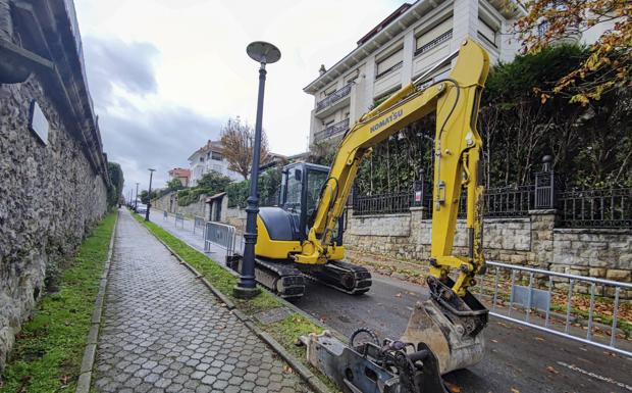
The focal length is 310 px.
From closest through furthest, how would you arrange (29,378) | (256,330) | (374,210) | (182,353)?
(29,378), (182,353), (256,330), (374,210)

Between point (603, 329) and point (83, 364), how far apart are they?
23.7 ft

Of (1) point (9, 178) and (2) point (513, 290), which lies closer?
(1) point (9, 178)

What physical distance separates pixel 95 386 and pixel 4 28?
283cm

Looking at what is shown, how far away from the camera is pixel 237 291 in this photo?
5.37 m

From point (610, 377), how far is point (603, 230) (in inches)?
171

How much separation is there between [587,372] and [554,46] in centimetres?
896

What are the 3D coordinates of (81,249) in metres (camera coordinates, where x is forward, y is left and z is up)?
(8.82, 6.68, -1.51)

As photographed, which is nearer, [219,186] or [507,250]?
[507,250]

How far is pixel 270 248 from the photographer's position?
6145 mm

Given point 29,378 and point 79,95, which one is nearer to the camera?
point 29,378

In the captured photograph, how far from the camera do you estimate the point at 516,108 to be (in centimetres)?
915

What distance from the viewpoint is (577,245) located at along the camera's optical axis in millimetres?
6965

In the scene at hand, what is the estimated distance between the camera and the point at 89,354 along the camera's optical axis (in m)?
3.11

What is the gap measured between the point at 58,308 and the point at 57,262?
1926mm

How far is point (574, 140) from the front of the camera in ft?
27.4

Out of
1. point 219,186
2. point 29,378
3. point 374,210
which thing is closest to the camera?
point 29,378

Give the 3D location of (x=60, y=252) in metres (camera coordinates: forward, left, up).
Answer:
(6.05, 4.98, -1.09)

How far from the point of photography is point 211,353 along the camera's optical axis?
3395mm

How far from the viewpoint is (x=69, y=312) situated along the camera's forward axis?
413 cm

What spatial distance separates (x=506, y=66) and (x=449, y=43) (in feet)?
26.1

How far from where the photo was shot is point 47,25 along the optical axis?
2914 mm

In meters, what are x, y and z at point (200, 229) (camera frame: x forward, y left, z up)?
(20.92, 7.81, -2.20)
